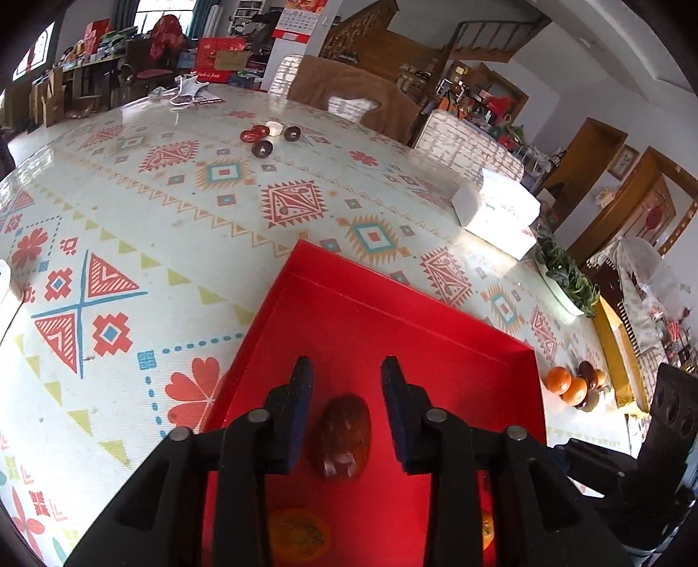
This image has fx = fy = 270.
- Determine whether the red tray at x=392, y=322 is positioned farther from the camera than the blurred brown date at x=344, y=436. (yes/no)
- Yes
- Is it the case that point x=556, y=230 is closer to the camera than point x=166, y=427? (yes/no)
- No
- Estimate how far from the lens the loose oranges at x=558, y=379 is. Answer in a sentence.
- The loose oranges at x=558, y=379 has a depth from the camera of 22.1 centimetres.
